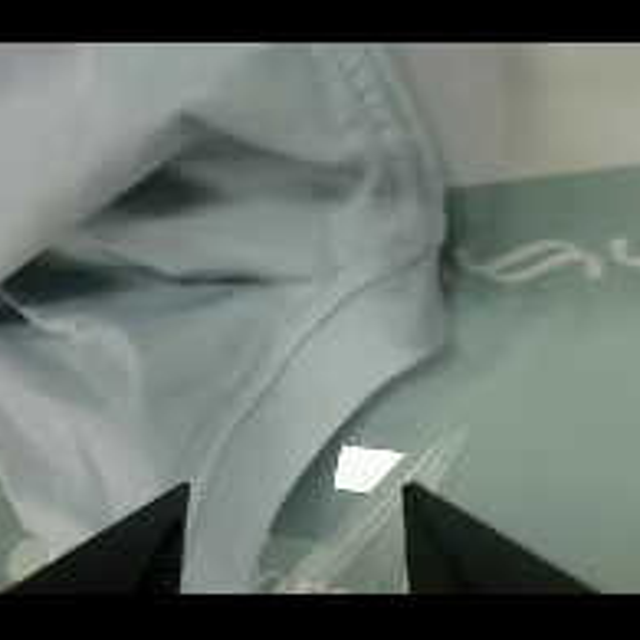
Input: Tell me the distance from the camera to the spot at pixel (129, 556). In centimetres, please.
Output: 14.3 centimetres
Input: Which has the larger depth value, the spot at pixel (359, 100) or the spot at pixel (274, 283)?
Output: the spot at pixel (274, 283)
Input: Depth to the spot at pixel (500, 467), please. In centimetres, please.
Output: 20.7 centimetres
